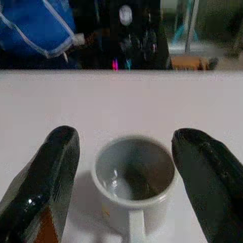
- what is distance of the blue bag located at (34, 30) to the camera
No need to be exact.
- 57 centimetres
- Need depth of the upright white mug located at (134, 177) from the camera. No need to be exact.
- 27 centimetres
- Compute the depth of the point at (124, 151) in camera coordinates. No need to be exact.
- 24 centimetres
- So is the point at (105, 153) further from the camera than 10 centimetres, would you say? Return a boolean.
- True
